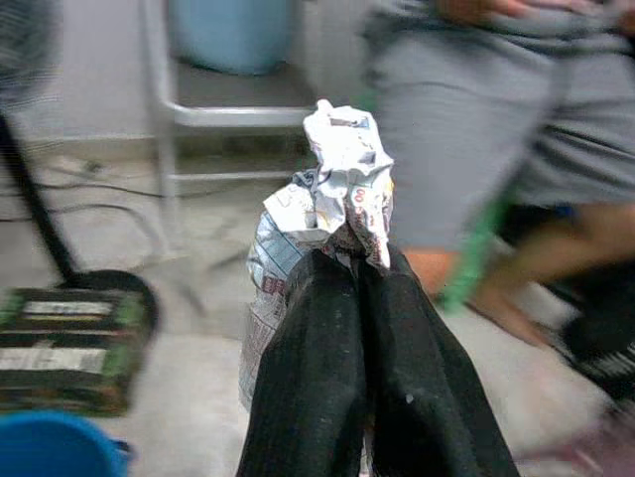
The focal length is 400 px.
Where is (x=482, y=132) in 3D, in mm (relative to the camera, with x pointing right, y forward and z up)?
(209, 507, 128)

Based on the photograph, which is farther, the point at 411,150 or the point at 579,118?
the point at 579,118

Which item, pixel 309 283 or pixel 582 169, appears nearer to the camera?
pixel 309 283

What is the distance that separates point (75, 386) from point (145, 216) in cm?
53.7

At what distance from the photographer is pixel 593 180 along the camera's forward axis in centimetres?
63.4

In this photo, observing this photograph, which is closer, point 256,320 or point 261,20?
point 256,320

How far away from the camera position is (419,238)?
48.2 centimetres

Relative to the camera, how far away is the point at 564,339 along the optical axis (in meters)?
0.946

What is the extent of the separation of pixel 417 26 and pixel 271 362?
1.878ft

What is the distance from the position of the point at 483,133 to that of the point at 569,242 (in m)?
0.417

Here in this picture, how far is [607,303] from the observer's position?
88.7 cm

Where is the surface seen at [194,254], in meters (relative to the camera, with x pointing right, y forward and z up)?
(-0.315, 1.009, -0.055)

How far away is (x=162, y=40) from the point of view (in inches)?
36.07

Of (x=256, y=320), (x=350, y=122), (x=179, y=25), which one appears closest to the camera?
(x=350, y=122)

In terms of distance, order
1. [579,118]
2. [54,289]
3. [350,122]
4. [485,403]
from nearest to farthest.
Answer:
1. [485,403]
2. [350,122]
3. [579,118]
4. [54,289]

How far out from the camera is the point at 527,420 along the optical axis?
2.744 ft

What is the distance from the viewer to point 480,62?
513 millimetres

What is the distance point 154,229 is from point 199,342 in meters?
0.361

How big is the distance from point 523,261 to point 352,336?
916 mm

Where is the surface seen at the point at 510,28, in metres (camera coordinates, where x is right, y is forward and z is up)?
(0.249, 0.513, 0.266)

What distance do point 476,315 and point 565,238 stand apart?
313mm

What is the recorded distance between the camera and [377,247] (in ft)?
0.242

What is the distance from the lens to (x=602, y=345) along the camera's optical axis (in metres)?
0.866
